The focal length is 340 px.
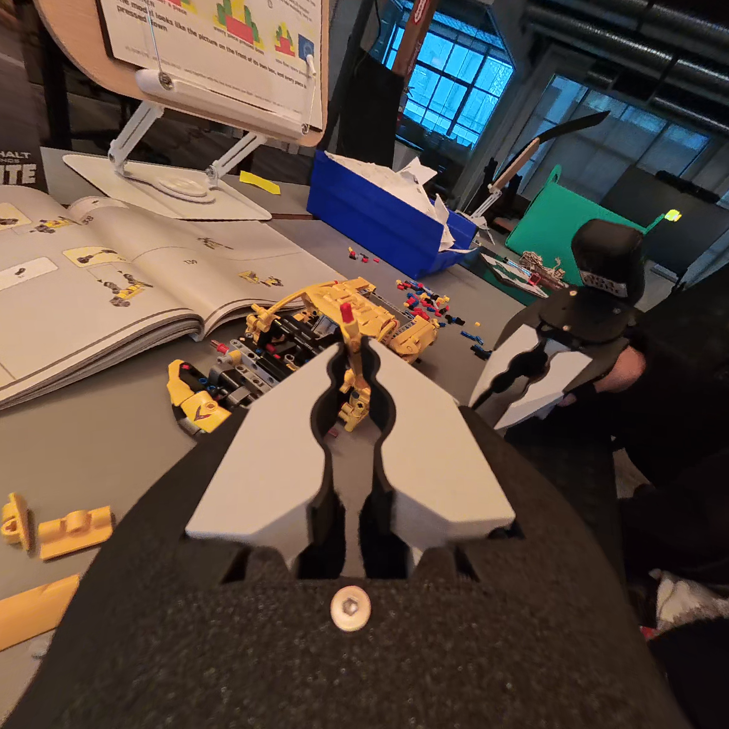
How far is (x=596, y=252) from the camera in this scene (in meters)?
0.259

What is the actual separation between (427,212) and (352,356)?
563mm

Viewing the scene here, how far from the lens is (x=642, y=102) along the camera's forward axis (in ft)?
16.584

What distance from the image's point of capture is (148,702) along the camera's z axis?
0.128ft

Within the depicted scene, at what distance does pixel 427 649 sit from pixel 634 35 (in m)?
6.573

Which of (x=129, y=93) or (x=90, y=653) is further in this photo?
(x=129, y=93)

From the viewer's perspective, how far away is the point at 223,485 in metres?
0.071

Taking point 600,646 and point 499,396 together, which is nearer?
point 600,646

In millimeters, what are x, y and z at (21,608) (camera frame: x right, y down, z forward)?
(-124, 88, 116)

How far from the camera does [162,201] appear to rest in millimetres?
430

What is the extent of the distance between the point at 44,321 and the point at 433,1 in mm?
5011

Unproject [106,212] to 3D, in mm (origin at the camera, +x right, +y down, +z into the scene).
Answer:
(-237, -138, 309)

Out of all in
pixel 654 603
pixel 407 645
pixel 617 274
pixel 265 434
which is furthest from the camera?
pixel 654 603

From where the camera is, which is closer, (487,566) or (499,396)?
(487,566)

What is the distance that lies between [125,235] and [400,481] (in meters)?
0.345

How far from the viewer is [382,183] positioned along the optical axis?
657 millimetres

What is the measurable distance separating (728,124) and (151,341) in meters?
7.061

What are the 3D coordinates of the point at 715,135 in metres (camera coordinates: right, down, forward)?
(4.785, -3.110, 4.772)

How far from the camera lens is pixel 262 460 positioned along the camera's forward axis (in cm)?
7.8

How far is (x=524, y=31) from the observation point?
5.138m

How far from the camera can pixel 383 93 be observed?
142.4 centimetres

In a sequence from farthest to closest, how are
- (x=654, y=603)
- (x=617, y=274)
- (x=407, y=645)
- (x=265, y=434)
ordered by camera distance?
1. (x=654, y=603)
2. (x=617, y=274)
3. (x=265, y=434)
4. (x=407, y=645)

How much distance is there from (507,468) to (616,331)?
28.7 centimetres
